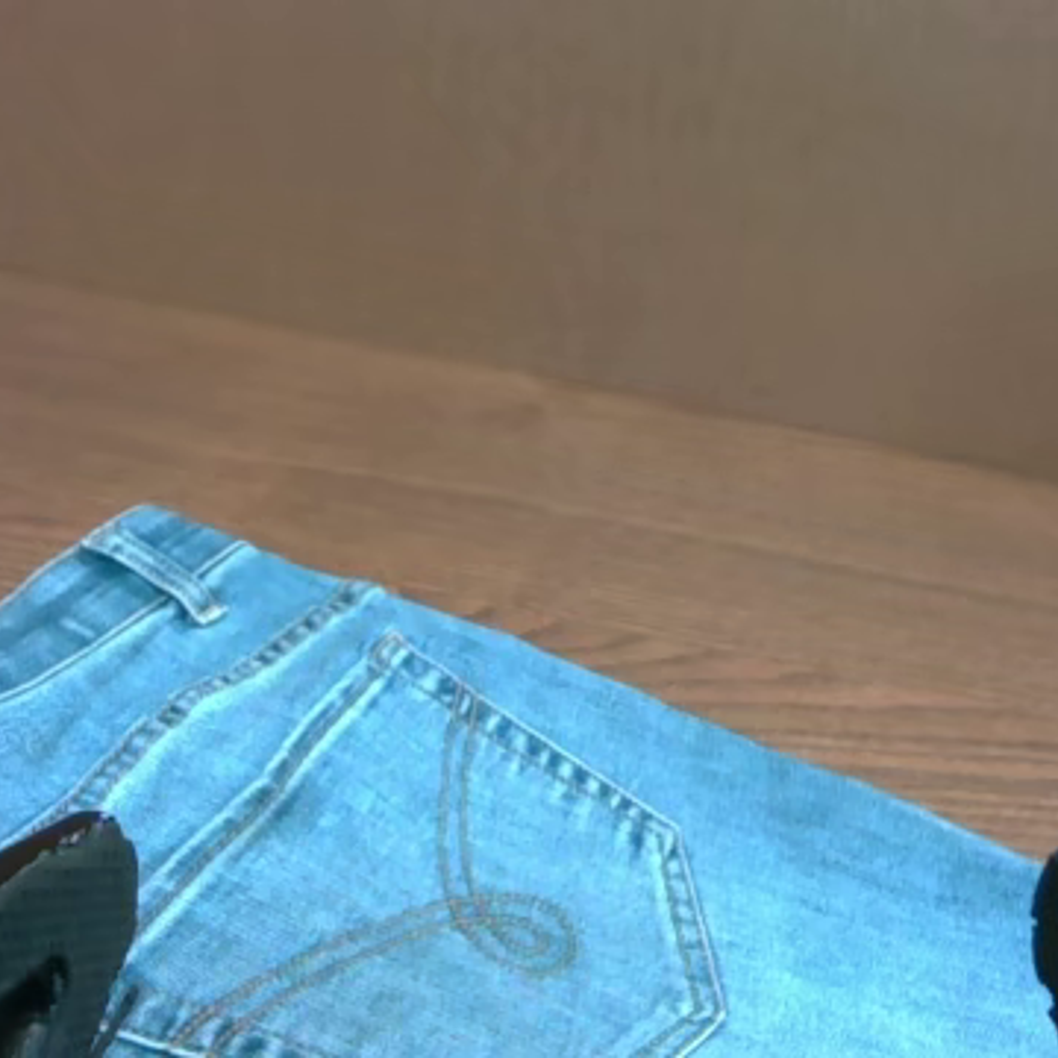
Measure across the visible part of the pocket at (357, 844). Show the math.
Physical span ≈ 14.2 cm
Opposite edges: (183, 844), (680, 844)
Span in pixels = 680 - 183 = 497 px
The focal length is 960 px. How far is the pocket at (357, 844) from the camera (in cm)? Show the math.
Depth = focal length × physical span / span in pixels = 960 × 14.2 / 497 = 27.4 cm
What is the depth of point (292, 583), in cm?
33.9
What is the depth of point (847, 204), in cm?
53.7
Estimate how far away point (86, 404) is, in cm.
48.7
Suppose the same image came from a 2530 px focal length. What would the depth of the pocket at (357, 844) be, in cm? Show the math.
Depth = focal length × physical span / span in pixels = 2530 × 14.2 / 497 = 72.3 cm
